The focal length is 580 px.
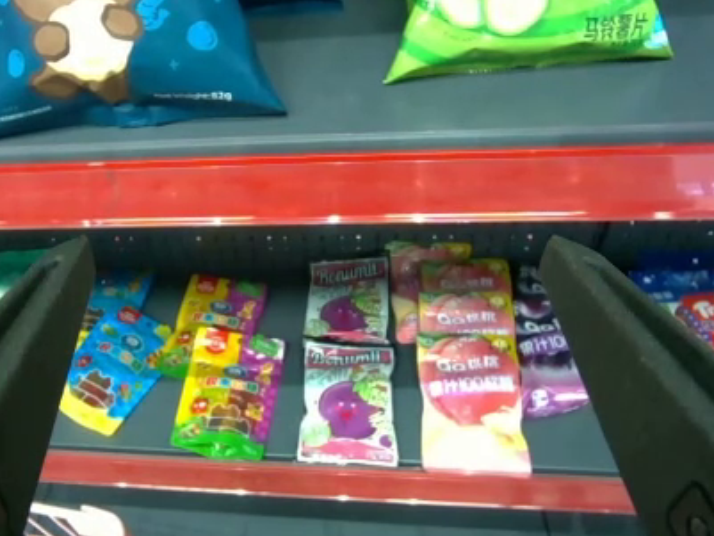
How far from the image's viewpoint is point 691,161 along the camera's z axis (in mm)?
335

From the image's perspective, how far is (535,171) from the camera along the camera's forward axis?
1.098 feet

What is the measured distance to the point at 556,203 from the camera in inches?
13.39

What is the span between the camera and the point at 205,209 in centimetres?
34.0

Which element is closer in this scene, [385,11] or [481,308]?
[385,11]

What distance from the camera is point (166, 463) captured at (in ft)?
2.071

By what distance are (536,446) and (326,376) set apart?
0.236 metres

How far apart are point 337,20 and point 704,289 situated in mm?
560

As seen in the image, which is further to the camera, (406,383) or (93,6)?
(406,383)

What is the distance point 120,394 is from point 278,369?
0.191 meters

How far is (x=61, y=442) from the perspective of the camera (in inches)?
25.20

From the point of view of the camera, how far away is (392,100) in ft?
1.206

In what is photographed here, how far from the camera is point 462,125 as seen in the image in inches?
13.47

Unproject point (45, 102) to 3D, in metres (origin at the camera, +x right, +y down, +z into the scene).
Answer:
(-0.187, -0.100, 0.337)

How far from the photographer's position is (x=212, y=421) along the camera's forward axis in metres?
0.638

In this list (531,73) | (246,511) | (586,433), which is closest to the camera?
(531,73)

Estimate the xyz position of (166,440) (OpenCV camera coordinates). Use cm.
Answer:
(-21.5, 19.5, 64.5)

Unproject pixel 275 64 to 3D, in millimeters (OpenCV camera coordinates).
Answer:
(-57, -141, 407)

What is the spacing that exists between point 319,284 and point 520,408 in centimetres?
28.6

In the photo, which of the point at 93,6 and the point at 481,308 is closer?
the point at 93,6

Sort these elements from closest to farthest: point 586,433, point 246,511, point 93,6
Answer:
point 93,6
point 586,433
point 246,511

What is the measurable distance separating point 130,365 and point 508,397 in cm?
44.1
